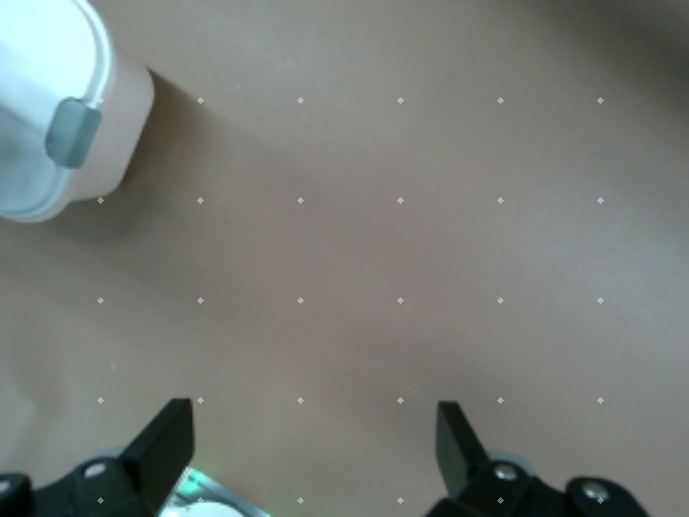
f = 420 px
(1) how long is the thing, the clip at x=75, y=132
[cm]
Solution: roughly 7.2 cm
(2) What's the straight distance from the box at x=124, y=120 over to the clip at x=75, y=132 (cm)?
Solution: roughly 8.1 cm
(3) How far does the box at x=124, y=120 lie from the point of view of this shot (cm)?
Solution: roughly 49.4 cm
